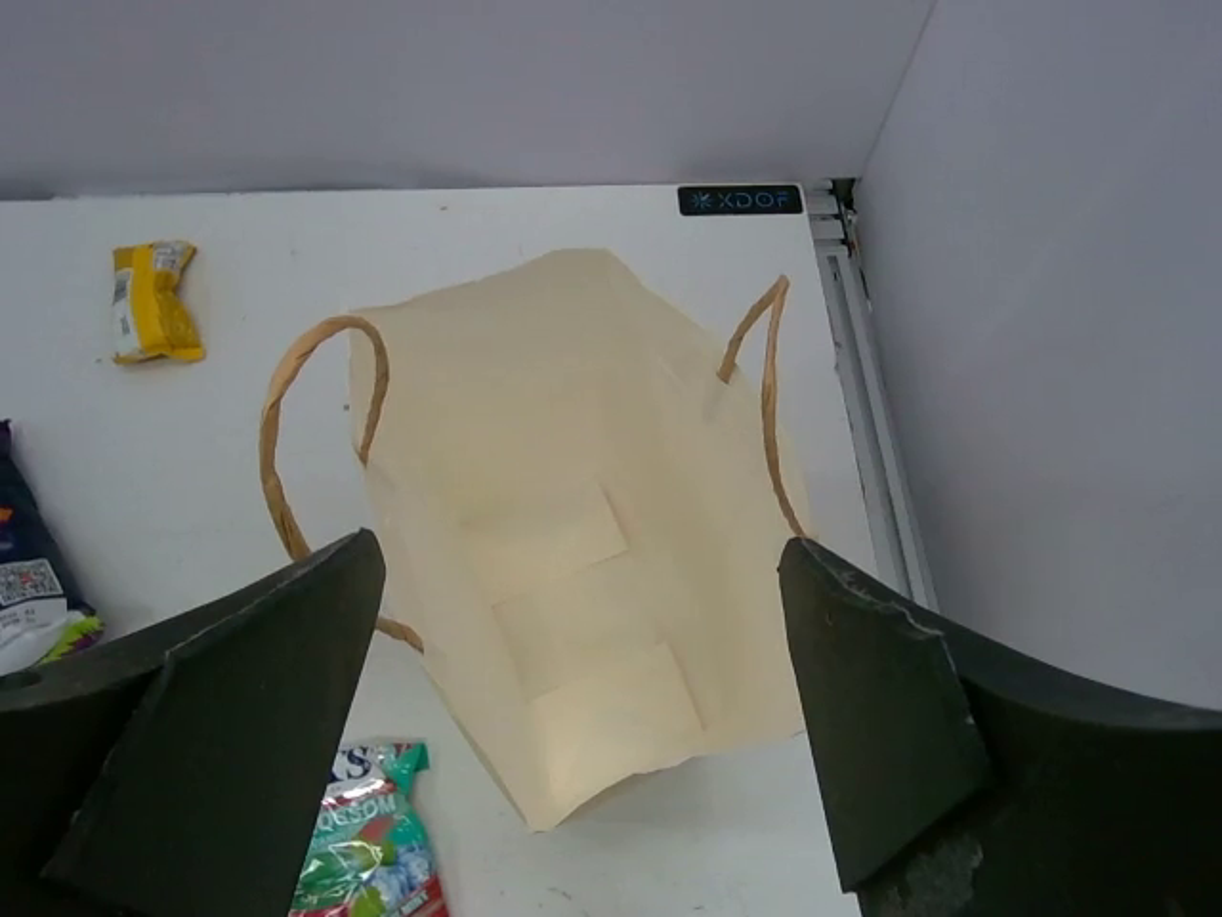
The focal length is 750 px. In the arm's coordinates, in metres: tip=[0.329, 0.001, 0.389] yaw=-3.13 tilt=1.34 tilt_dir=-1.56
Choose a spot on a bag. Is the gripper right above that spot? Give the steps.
Bag: pixel (575, 488)
Spot straight below the gripper: (602, 745)
Offset right in the image ≈ -0.019 m
Offset up in the image ≈ 0.161 m
Image right, in the arm's axes = (cos(yaw), sin(yaw)) = (cos(-3.13), sin(-3.13)) = (-1.000, -0.012)
Image up, in the arm's axes = (-sin(yaw), cos(yaw)) = (0.012, -1.000)
Move = offset right × image right + offset up × image up = -0.019 × (-1.000, -0.012) + 0.161 × (0.012, -1.000) = (0.021, -0.161) m
Goal = tip + move = (0.329, 0.001) + (0.021, -0.161) = (0.350, -0.160) m
Distance to move = √(0.021² + (-0.161)²) = 0.162 m
Lined up (within 0.02 m)? 0.162 ≥ 0.02, so no
